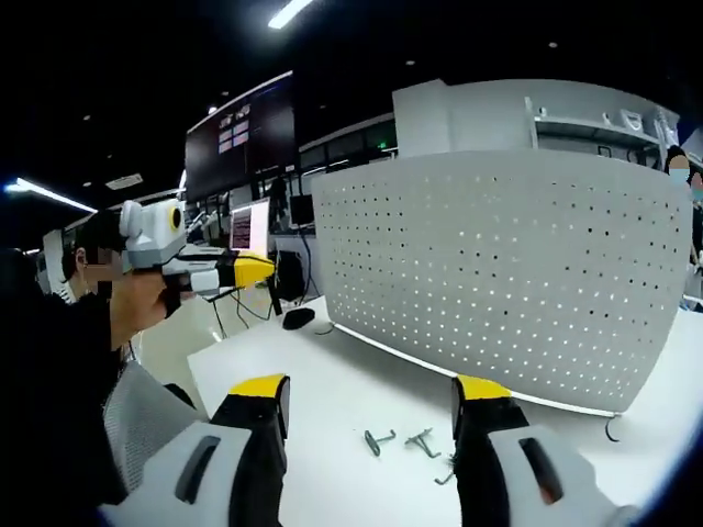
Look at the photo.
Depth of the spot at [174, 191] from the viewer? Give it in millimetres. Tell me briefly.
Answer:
From the lens, the spot at [174, 191] is about 3860mm away.
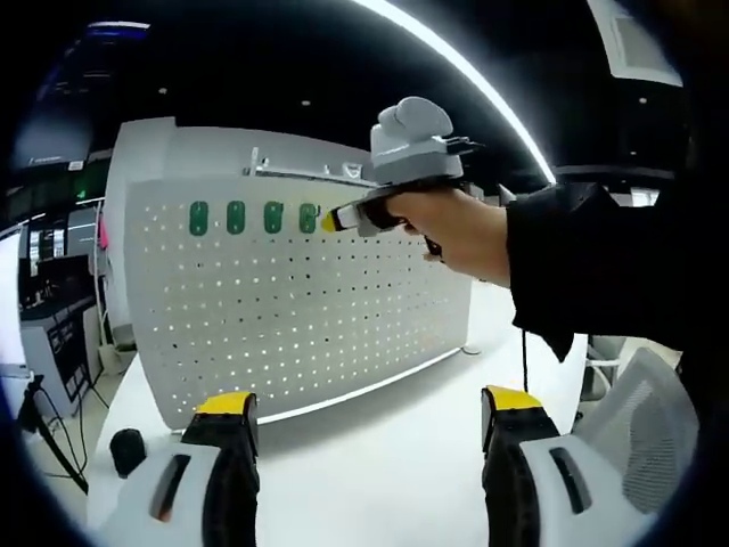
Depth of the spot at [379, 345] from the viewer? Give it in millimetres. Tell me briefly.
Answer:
From the lens, the spot at [379, 345] is about 441mm away.
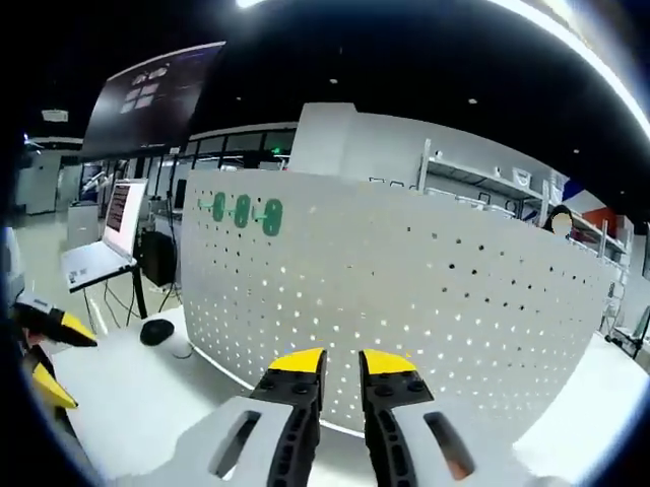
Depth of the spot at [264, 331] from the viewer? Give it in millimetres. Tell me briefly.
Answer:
From the lens, the spot at [264, 331] is about 274mm away.
